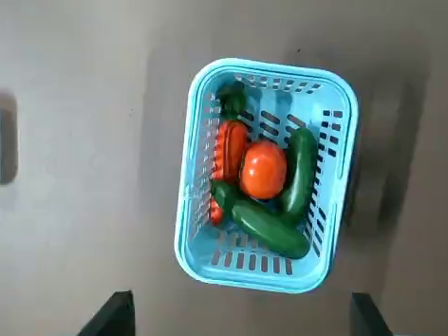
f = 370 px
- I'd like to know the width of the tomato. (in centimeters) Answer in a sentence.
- The estimated width of the tomato is 6.5cm.
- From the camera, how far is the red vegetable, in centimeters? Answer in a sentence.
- From the viewpoint of this photo, the red vegetable is 54.4cm away.
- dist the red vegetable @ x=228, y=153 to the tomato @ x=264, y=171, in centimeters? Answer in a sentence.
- In the real scene, the red vegetable and the tomato are separated by 6.7cm, point to point.
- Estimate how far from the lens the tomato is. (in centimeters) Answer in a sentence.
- The tomato has a depth from the camera of 51.4cm.
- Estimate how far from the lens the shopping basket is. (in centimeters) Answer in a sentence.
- The shopping basket is at a depth of 47.0cm.
